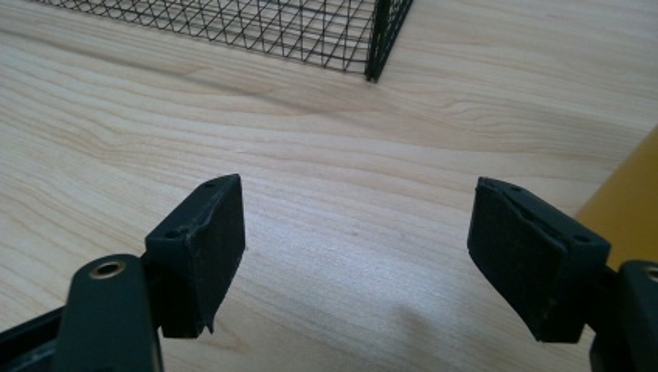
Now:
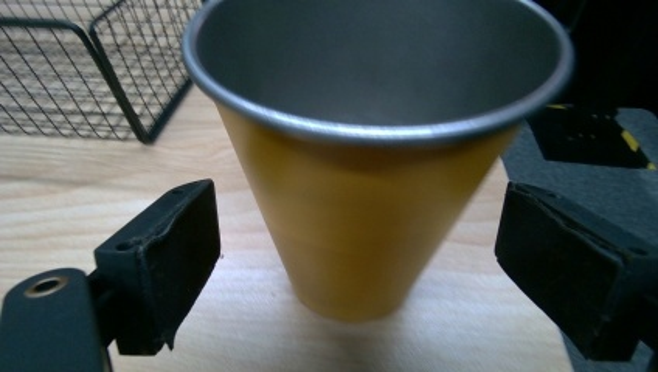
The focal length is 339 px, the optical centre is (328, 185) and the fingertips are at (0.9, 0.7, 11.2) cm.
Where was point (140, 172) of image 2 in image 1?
[370, 110]
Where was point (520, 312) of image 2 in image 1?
out of view
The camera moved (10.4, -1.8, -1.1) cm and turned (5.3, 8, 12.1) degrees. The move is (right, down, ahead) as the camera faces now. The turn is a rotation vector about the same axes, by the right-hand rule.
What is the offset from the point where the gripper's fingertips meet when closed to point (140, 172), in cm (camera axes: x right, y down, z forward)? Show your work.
Match in image 1: (370, 110)
Lens distortion: small
Without the rotation = (370, 110) rotated by (-5.3, -8, -12.1) degrees = (309, 140)
Parallax in x = 309 - 140 = 169 px
Pixels from centre = 309 - 328 = -19 px
Depth = (focal length * move right - pixels from centre * move ahead) / parallax = (339 * 10.4 - (-19) * (-1.1)) / 169 = (3525.6 - 20.9) / 169 = 3504.7 / 169 = 20.7 cm
Right of the camera = (x - centre x) * depth / focal length = (140 - 328) * 20.7 / 339 = -11.5 cm
Down from the camera = (y - centre y) * depth / focal length = (172 - 185) * 20.7 / 339 = -0.8 cm
From the fingertips = (right, down, depth) - fingertips = (-11.5, -0.8, 20.7) - (0.9, 0.7, 11.2) = (-12.4, -1.5, 9.5) cm
Would closing now pinch that exact spot? no
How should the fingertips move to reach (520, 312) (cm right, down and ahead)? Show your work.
Match in image 1: out of view, so can't triangulate
Depth ~ 14.4 cm
Right of the camera ~ 8.3 cm
Down from the camera ~ 5.5 cm
From the fingertips = (right, down, depth) - fingertips = (8.3, 5.5, 14.4) - (0.9, 0.7, 11.2) = (7.4, 4.8, 3.2) cm
Would closing now pinch that exact spot? no
